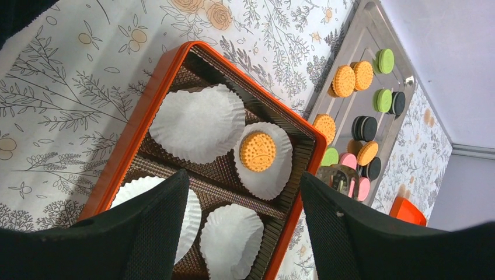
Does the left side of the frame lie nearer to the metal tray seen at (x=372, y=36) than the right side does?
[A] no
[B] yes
A
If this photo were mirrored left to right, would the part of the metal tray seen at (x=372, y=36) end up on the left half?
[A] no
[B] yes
B
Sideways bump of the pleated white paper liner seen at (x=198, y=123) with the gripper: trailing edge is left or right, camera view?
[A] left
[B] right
B
